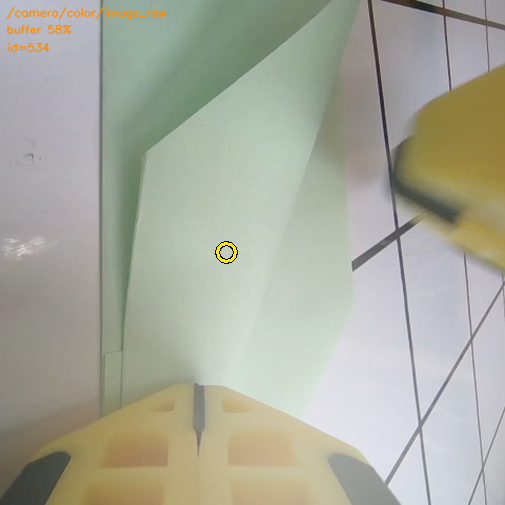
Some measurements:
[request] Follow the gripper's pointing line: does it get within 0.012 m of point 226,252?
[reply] No.
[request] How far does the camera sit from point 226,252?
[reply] Approximately 0.100 m.
